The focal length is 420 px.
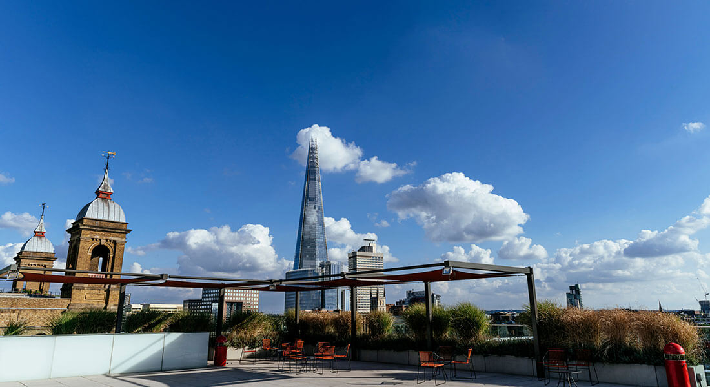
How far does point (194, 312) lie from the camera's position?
47.9 ft

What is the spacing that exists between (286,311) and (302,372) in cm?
606

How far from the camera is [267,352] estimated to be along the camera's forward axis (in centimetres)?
1395

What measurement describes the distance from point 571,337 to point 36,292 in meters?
34.6

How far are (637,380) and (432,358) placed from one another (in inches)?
148

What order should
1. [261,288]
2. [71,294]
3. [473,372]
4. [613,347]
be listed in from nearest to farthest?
[613,347]
[473,372]
[261,288]
[71,294]

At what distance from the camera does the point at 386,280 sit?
11.0m

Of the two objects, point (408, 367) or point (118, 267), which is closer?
point (408, 367)

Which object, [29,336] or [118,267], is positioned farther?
[118,267]

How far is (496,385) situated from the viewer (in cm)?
807

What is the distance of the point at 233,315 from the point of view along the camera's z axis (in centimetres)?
1445

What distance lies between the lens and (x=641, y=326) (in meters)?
7.92

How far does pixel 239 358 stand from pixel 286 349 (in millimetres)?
2572

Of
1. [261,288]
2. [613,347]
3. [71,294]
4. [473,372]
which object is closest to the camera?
[613,347]

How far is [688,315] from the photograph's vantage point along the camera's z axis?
8383 mm

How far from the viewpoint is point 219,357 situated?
464 inches

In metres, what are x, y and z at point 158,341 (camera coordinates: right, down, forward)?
(-5.10, 3.84, 10.87)

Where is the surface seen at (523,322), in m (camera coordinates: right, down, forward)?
(4.12, 3.14, 10.23)

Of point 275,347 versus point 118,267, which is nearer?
point 275,347

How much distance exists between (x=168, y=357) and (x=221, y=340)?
143 centimetres

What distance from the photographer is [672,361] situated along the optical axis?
6.82 m

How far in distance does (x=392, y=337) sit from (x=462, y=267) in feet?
17.8

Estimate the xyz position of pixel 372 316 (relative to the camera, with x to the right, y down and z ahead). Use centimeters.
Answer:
(57, 394, 1343)
